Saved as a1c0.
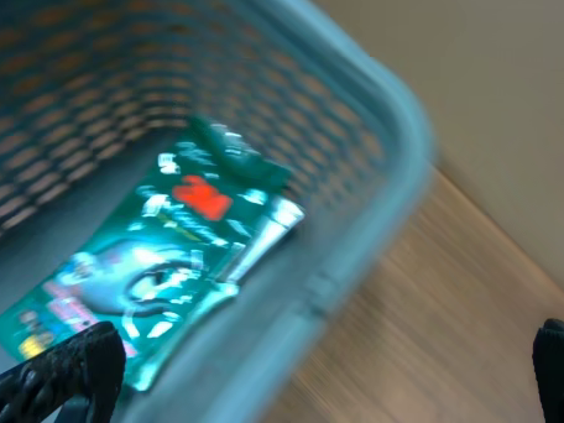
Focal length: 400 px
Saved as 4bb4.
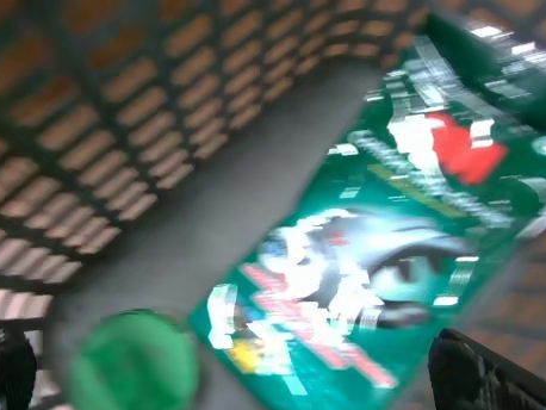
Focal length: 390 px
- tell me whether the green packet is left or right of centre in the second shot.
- Right
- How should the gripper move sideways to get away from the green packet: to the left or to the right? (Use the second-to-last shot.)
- Right
